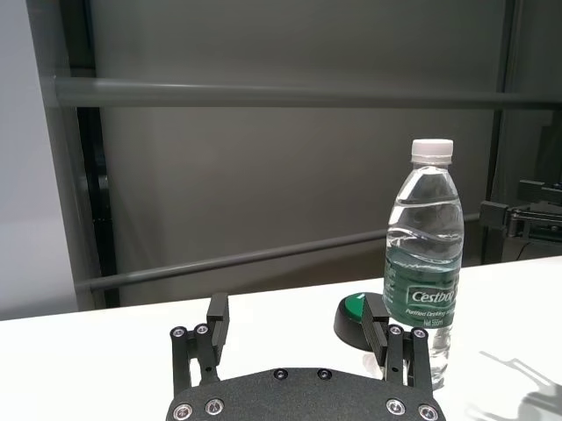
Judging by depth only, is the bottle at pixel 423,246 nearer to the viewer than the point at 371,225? yes
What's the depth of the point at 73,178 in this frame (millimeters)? 573 millimeters
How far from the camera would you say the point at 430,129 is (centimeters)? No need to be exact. 110 centimeters
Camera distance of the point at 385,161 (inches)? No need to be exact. 41 inches
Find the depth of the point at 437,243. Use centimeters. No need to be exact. 27 centimeters
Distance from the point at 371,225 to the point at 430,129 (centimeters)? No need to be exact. 37 centimeters
